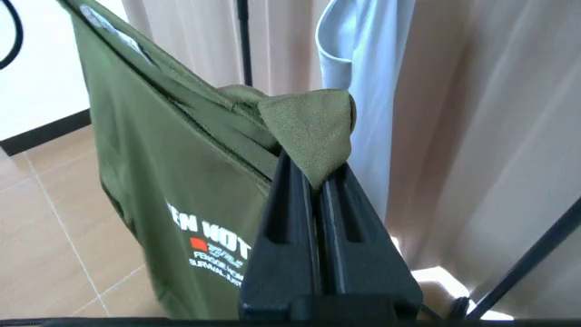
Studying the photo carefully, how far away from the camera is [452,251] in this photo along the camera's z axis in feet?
2.999

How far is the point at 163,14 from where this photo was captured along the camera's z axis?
1084 mm

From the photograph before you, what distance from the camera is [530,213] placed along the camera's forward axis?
67.8cm

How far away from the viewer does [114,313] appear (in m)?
0.949

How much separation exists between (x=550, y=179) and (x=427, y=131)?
0.867 feet

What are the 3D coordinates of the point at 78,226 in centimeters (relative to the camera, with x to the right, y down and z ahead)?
(-84.1, 25.0, 117.7)

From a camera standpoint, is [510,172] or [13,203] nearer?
[510,172]

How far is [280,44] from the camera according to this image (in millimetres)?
803

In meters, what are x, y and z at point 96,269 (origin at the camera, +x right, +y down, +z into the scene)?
(-0.680, 0.373, 1.042)

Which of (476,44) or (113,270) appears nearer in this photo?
(476,44)

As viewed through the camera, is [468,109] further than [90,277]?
No

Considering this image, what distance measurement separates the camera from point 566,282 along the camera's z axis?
2.333ft

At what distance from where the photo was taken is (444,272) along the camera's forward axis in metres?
0.964

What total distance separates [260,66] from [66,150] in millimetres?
1229

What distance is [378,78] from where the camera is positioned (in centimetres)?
42.4

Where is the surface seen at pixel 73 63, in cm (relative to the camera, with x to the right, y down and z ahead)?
(-113.4, -53.5, 154.5)

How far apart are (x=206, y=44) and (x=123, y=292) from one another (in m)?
0.884

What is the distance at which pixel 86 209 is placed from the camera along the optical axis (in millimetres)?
1241

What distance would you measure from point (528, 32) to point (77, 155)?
1796 millimetres

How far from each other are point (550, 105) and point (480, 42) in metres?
0.175

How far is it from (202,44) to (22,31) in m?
0.995
